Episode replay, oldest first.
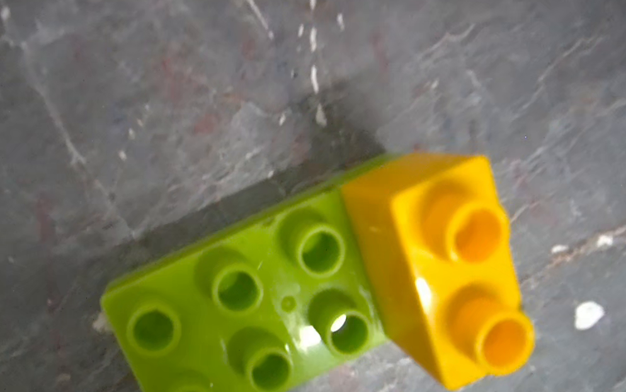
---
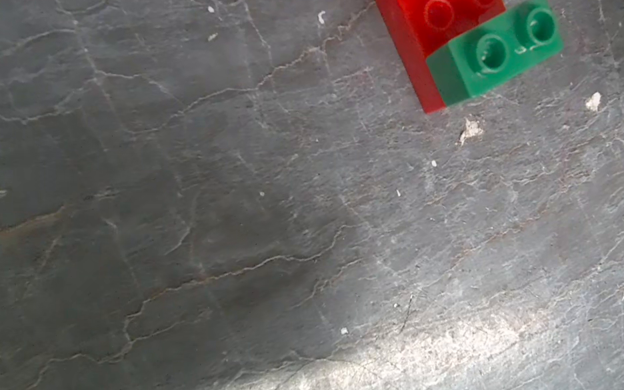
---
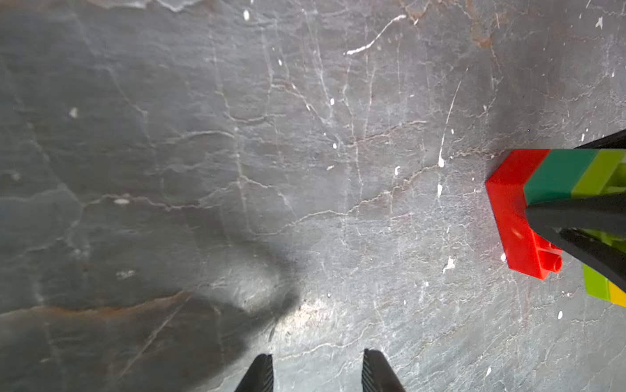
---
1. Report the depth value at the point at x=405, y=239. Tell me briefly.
Approximately 0.134 meters.
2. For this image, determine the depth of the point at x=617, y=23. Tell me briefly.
Close to 0.220 meters.
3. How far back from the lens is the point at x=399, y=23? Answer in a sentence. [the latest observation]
I'd say 0.119 meters.
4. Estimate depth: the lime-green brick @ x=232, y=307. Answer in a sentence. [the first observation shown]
The camera is 0.073 meters from the lime-green brick @ x=232, y=307.
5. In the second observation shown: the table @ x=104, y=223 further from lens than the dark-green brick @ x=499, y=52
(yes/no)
yes
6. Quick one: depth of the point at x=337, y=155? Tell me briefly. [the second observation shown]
Maybe 0.148 meters.
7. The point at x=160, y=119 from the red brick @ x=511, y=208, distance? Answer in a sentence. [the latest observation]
It's about 0.168 meters.
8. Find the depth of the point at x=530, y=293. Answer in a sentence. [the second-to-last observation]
I'd say 0.156 meters.
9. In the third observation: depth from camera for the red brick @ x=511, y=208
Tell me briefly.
Roughly 0.157 meters from the viewpoint.
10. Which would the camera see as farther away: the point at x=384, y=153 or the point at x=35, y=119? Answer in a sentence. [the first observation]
The point at x=384, y=153, it's more distant.
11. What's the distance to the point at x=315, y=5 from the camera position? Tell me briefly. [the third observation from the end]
Maybe 0.087 meters.
